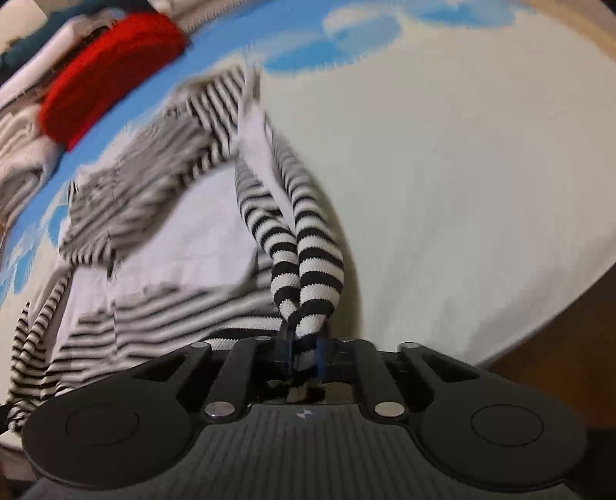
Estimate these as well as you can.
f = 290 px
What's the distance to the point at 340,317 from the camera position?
20.0cm
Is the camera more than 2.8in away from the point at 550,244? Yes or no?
Yes
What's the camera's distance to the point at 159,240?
28.4cm
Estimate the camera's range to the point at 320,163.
27.0cm
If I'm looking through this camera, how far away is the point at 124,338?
23.7cm
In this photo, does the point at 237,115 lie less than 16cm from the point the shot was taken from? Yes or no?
No
